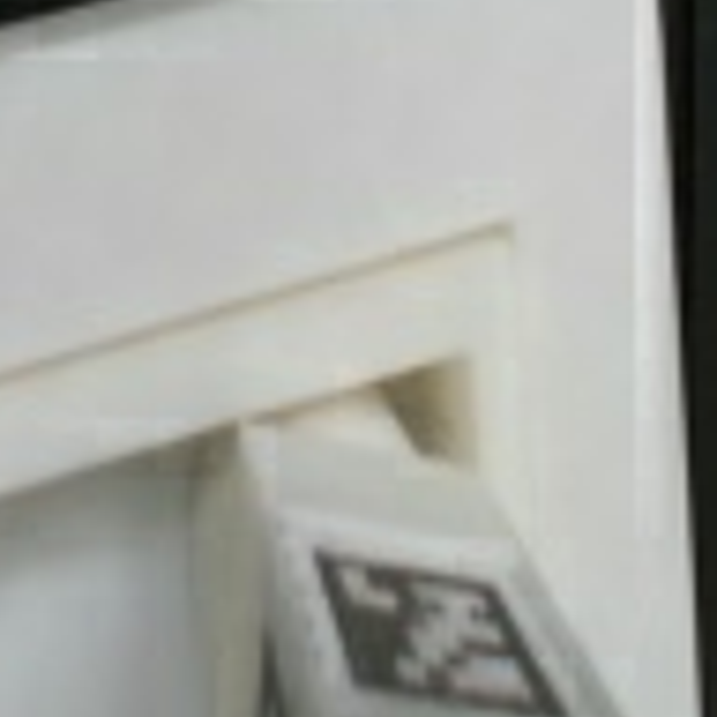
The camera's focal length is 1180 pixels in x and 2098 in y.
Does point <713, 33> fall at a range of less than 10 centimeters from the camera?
no

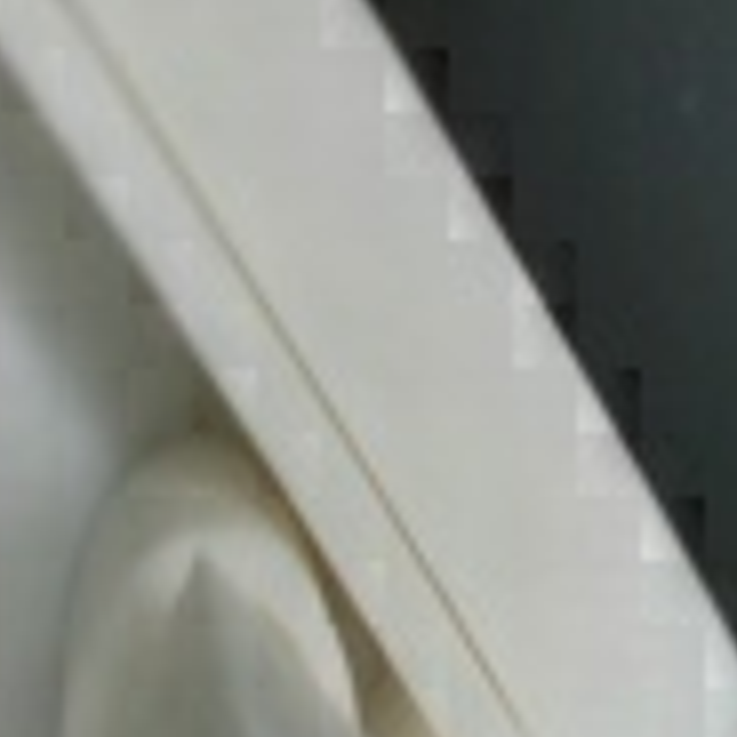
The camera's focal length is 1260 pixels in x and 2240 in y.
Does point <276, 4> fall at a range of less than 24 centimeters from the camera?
yes

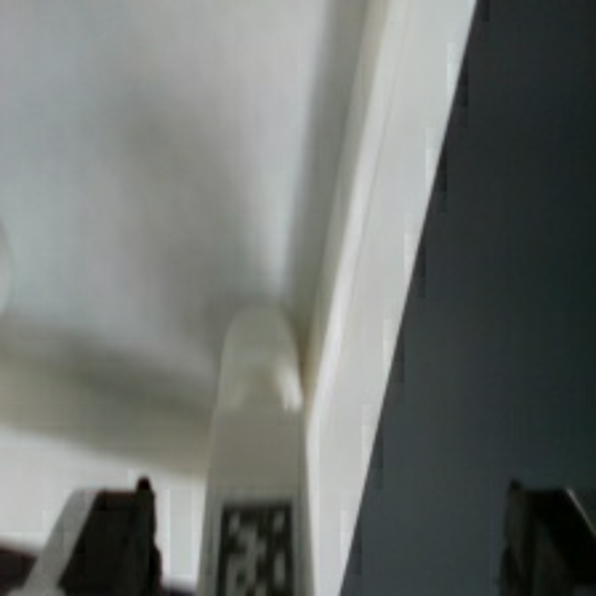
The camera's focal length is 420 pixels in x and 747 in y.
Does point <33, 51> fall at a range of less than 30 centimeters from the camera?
yes

